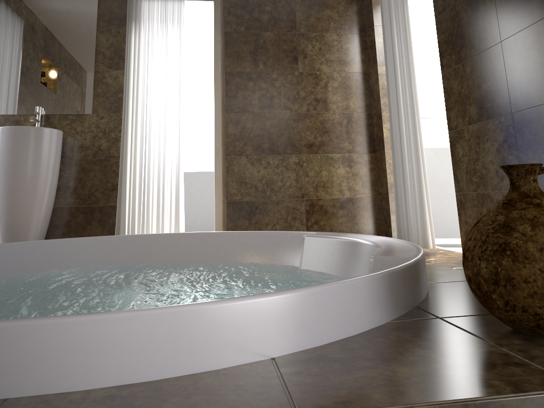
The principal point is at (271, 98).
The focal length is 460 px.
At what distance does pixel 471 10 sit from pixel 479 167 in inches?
33.3

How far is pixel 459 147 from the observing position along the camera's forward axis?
103 inches

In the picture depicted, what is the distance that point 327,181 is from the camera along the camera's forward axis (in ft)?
12.4

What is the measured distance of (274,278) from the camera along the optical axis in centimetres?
165

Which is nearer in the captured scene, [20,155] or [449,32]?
[449,32]

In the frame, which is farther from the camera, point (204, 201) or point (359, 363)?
point (204, 201)

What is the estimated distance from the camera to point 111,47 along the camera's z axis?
3780 mm

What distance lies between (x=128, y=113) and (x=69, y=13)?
0.99 meters

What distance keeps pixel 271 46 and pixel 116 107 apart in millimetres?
1385

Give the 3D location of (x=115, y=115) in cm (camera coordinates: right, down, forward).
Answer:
(-125, 13, 366)

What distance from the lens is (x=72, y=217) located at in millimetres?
3453

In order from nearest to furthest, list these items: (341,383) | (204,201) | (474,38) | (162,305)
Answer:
(341,383) → (162,305) → (474,38) → (204,201)

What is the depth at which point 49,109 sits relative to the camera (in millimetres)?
3592

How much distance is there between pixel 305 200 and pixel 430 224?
43.7 inches

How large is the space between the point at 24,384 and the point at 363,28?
388 centimetres

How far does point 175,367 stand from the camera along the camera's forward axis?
1.99ft

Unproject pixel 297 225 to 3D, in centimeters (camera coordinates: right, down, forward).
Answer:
(20, 102, 367)

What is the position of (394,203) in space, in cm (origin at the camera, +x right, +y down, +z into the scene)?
(96, 83, 362)

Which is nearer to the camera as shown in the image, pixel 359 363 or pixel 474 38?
pixel 359 363

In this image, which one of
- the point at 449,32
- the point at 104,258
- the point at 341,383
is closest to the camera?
the point at 341,383

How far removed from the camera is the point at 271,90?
3890 millimetres

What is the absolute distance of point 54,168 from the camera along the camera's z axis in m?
3.25

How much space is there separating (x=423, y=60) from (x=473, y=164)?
1462mm
